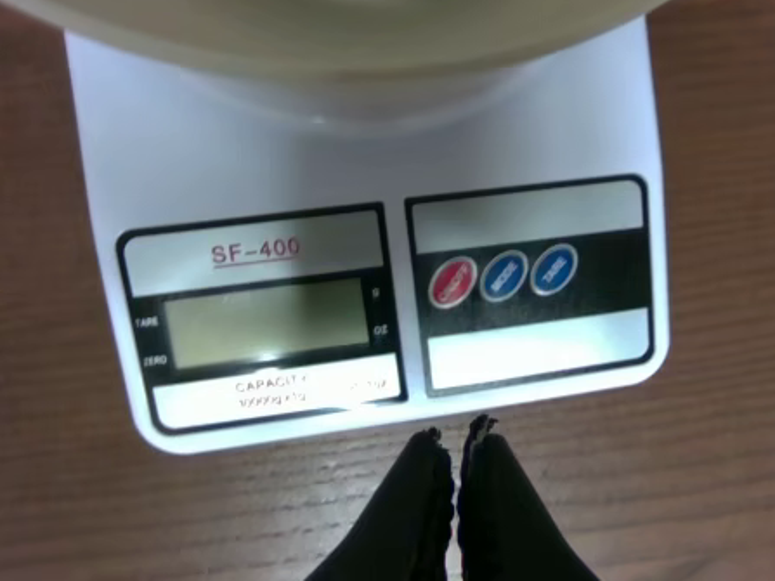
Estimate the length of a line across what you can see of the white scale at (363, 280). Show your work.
True span ≈ 15.1 cm
Opposite edges: (97, 247), (660, 185)
Apparent span = √((660 - 97)² + (247 - 185)²) = 566 px
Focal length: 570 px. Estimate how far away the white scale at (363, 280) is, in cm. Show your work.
Distance = focal length × true span / apparent span = 570 × 15.1 / 566 = 15.2 cm
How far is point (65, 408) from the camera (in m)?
0.16
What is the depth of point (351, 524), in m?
0.17
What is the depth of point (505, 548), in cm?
6.1
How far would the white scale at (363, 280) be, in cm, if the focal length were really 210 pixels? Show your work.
Distance = focal length × true span / apparent span = 210 × 15.1 / 566 = 5.6 cm
